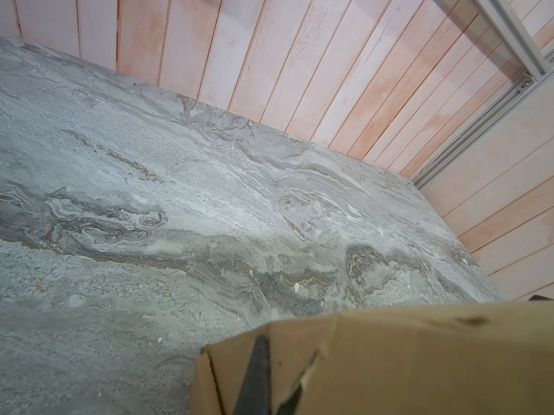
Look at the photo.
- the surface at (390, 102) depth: 0.608 meters
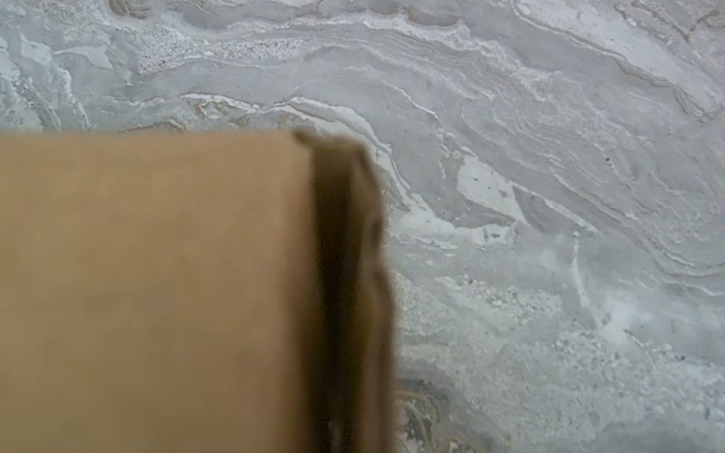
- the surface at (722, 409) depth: 0.181 meters
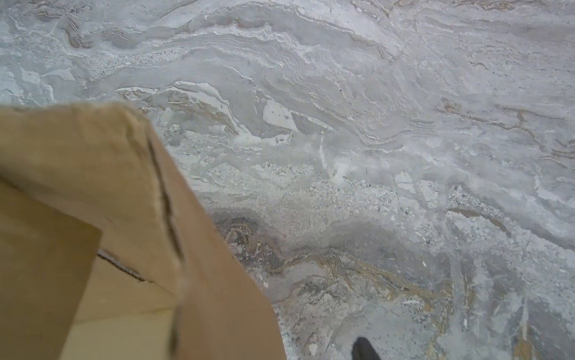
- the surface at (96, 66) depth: 0.292 meters
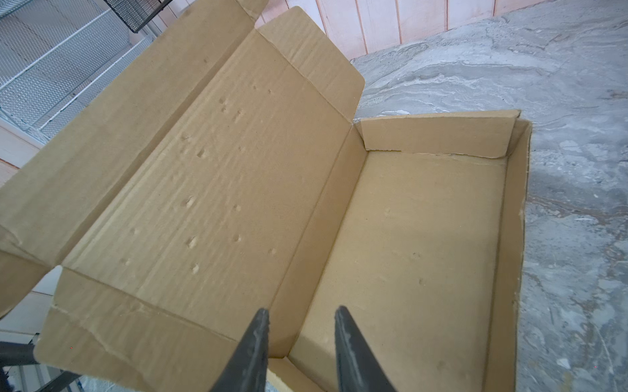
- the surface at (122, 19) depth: 0.451 meters
